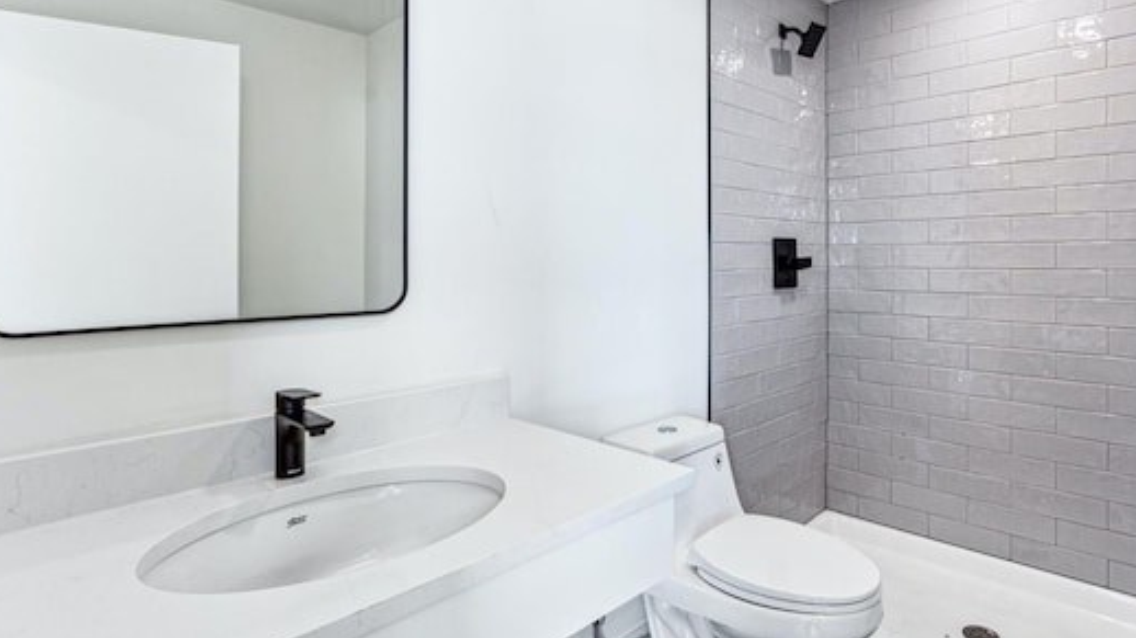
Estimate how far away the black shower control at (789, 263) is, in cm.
256.7
